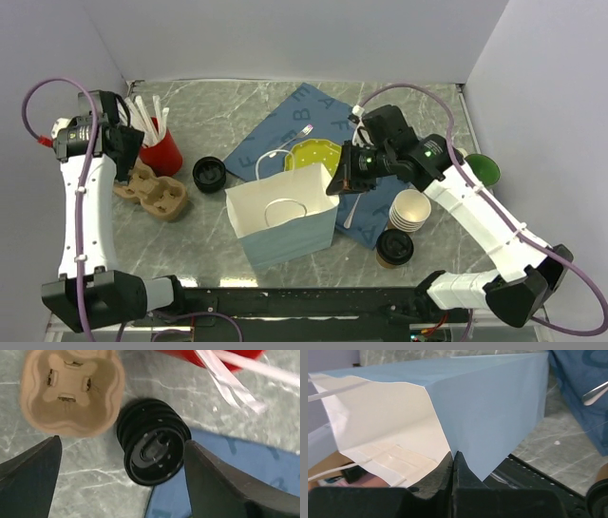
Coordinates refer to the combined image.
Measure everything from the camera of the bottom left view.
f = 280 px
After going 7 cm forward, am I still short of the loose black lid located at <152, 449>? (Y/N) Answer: Y.
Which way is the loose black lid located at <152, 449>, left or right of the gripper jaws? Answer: right
